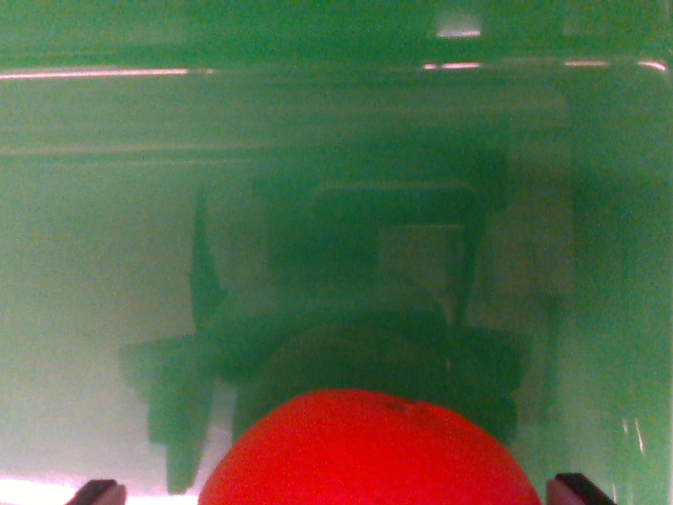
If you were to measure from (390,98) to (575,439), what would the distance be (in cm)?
9.7

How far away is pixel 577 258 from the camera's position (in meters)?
0.160

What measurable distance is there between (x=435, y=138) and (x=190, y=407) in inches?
3.55

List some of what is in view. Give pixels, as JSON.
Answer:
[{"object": "round red-orange fruit", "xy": [368, 452]}]

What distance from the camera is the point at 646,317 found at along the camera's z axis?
0.161m

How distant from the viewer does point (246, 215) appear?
0.157 metres

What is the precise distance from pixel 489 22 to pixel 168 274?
0.320ft

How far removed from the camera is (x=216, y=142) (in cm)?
15.6

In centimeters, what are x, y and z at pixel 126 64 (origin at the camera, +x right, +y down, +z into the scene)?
(-5.1, -4.6, 15.3)

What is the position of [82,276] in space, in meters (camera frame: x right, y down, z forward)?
(-0.063, 0.004, 0.158)

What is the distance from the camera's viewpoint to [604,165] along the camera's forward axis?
0.517 ft

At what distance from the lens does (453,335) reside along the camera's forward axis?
0.161 m

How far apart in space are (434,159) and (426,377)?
0.054m

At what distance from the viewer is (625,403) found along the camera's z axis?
163 millimetres

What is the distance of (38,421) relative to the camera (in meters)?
0.161
